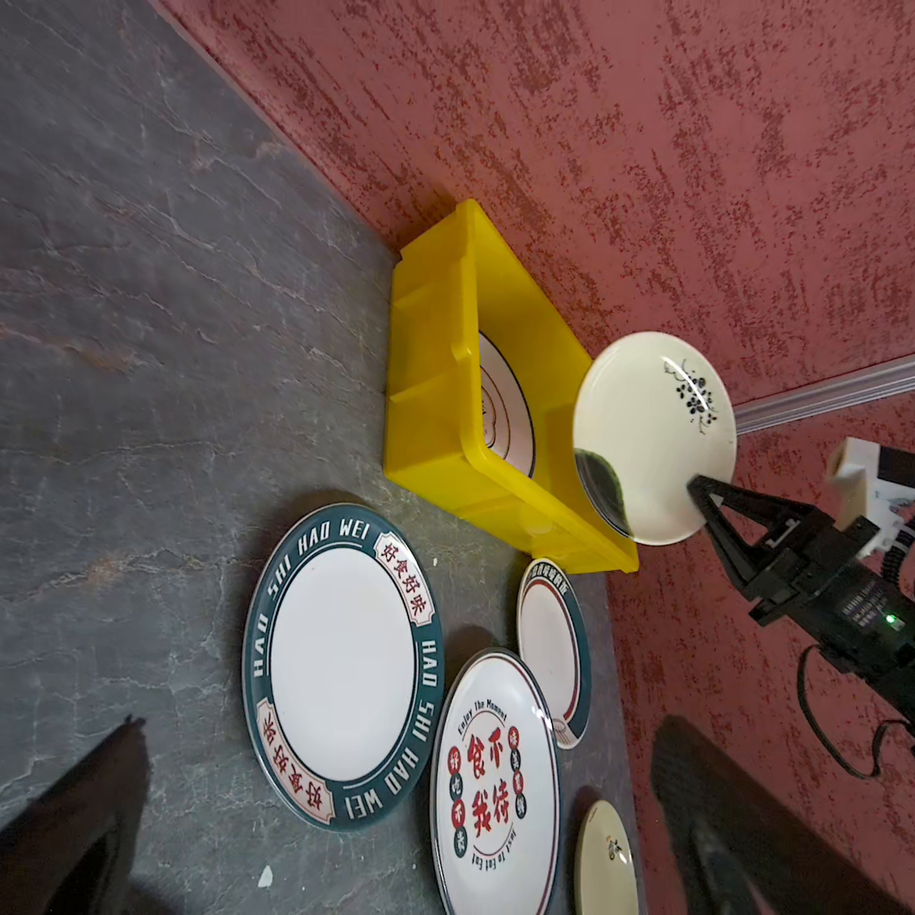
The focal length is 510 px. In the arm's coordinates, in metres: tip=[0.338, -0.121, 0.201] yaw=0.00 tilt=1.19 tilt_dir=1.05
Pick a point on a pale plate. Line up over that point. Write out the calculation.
Pale plate: at (653, 408)
Spot straight below the gripper: (18, 737)
Error right in the image ~ 0.318 m
Error up in the image ~ 0.217 m
Image right, in the arm's axes = (cos(yaw), sin(yaw)) = (cos(0.00), sin(0.00)) = (1.000, 0.000)
Image up, in the arm's axes = (-sin(yaw), cos(yaw)) = (0.000, 1.000)
Move = error right * image right + error up * image up = 0.318 * (1.000, 0.000) + 0.217 * (0.000, 1.000) = (0.318, 0.217) m
Goal = tip + move = (0.338, -0.121) + (0.318, 0.217) = (0.656, 0.096) m
Distance to move = sqrt(0.318**2 + 0.217**2) = 0.385 m
Lined up to begin with (within 0.02 m)? 0.385 >= 0.02, so no
